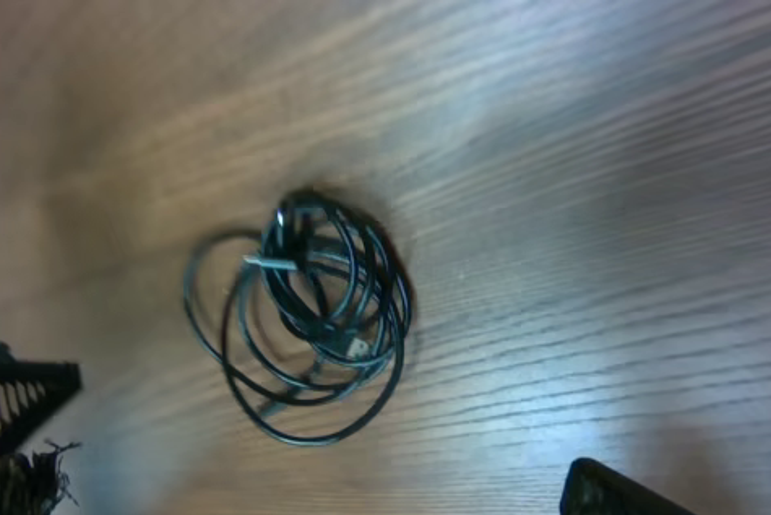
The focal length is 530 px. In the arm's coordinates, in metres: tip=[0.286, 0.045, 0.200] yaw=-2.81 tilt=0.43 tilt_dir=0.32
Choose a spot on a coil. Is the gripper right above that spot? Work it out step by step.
Coil: pixel (305, 317)
Going straight down, the gripper lands at: (480, 207)
Gap right in the image ≈ -0.085 m
Gap up in the image ≈ -0.068 m
Image right, in the arm's axes = (cos(yaw), sin(yaw)) = (cos(-2.81), sin(-2.81)) = (-0.946, -0.326)
Image up, in the arm's axes = (-sin(yaw), cos(yaw)) = (0.326, -0.946)
Move = gap right · image right + gap up · image up = -0.085 · (-0.946, -0.326) + (-0.068) · (0.326, -0.946) = (0.058, 0.092) m
Goal = tip + move = (0.286, 0.045) + (0.058, 0.092) = (0.344, 0.137) m
Distance to move = √(0.058² + 0.092²) = 0.109 m
Lined up (within 0.02 m)? 0.109 ≥ 0.02, so no
